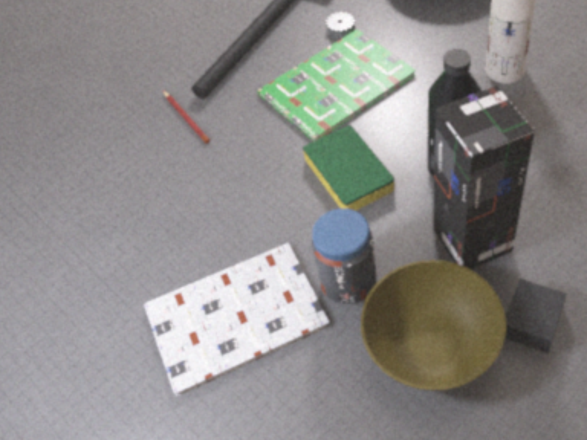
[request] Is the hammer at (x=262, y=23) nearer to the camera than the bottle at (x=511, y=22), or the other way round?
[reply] the bottle
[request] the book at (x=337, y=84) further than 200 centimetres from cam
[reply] no
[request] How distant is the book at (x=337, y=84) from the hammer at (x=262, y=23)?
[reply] 17.0 centimetres
